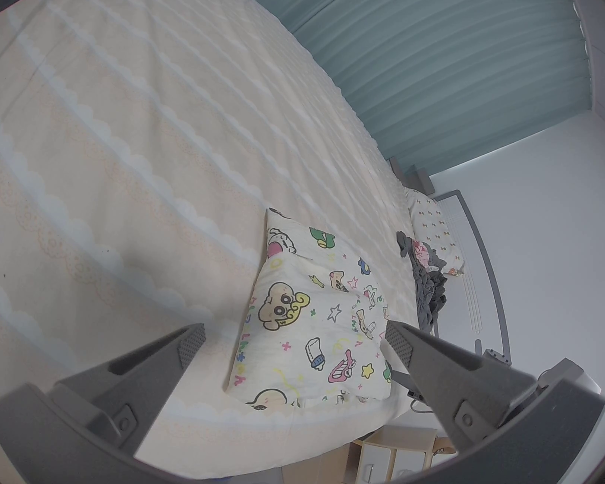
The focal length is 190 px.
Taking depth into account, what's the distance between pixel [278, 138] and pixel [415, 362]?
approx 343mm
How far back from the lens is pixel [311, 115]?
Roughly 454mm.
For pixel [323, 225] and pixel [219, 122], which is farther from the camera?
It's pixel [323, 225].
